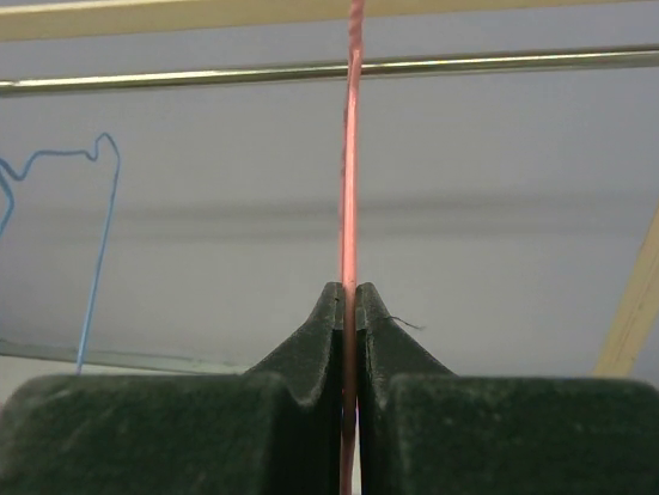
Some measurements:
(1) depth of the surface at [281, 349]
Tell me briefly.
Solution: The depth is 93 millimeters.
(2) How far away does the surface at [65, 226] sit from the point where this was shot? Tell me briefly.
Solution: I'd estimate 678 millimeters.
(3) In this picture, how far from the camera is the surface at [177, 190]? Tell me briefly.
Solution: 597 millimeters or so.
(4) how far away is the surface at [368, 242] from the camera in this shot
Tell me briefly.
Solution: Somewhere near 588 millimeters.
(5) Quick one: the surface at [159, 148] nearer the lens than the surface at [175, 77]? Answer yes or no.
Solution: No.
